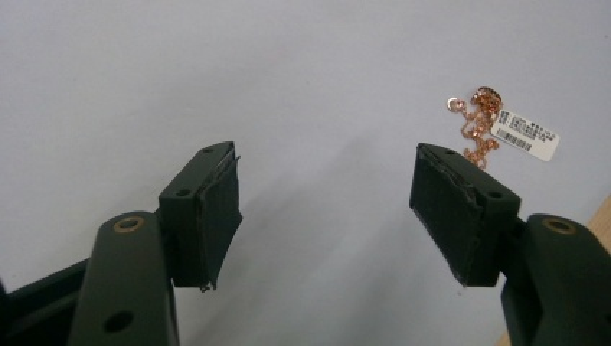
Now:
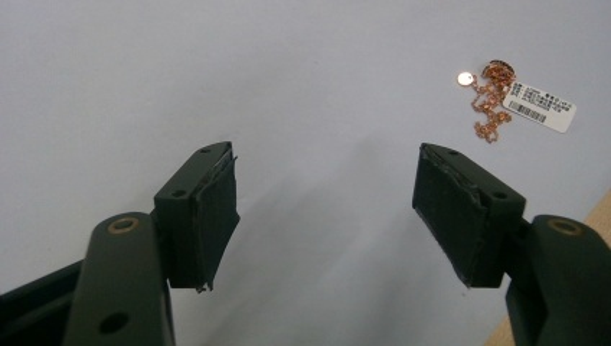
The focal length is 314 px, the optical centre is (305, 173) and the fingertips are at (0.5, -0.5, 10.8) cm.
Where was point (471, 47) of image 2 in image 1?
[461, 73]
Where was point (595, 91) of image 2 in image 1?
[576, 122]
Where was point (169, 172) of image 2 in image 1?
[164, 171]
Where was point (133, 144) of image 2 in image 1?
[125, 142]
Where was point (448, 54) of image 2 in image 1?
[439, 78]
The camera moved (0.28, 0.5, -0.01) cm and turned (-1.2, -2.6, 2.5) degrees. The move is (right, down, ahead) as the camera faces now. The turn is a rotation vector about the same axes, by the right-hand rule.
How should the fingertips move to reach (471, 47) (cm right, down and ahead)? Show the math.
Match in image 1: (461, 73)
Lens distortion: small
Corrected for the turn = (461, 73) rotated by (1.2, 2.6, -2.5) degrees = (476, 56)
Parallax in y = 56 - 47 = 9 px, too small to triangulate
Depth ≈ 16.1 cm
Right of the camera = (x - centre x) × depth / focal length = (471 - 305) × 16.1 / 314 = 8.5 cm
Down from the camera = (y - centre y) × depth / focal length = (47 - 173) × 16.1 / 314 = -6.5 cm
From the fingertips = (right, down, depth) - fingertips = (8.5, -6.5, 16.1) - (0.5, -0.5, 10.8) = (8.0, -6.0, 5.3) cm
Would the fingertips close on that exact spot? no
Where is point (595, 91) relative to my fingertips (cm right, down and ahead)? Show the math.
Match in image 1: (576, 122)
Lens distortion: small
Corrected for the turn = (576, 122) rotated by (1.2, 2.6, -2.5) degrees = (600, 100)
Parallax in y = 100 - 91 = 9 px, too small to triangulate
Depth ≈ 15.2 cm
Right of the camera ≈ 14.2 cm
Down from the camera ≈ -4.0 cm
From the fingertips = (right, down, depth) - fingertips = (14.2, -4.0, 15.2) - (0.5, -0.5, 10.8) = (13.7, -3.5, 4.4) cm
Would the fingertips close on that exact spot? no
